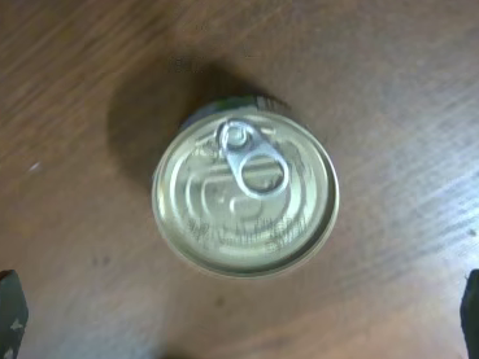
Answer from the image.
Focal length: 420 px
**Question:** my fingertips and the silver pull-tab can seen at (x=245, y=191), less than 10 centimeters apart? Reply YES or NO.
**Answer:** YES

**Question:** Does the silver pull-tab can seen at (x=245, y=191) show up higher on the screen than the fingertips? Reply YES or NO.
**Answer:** YES

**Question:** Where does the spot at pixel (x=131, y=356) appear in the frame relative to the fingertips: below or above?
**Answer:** below

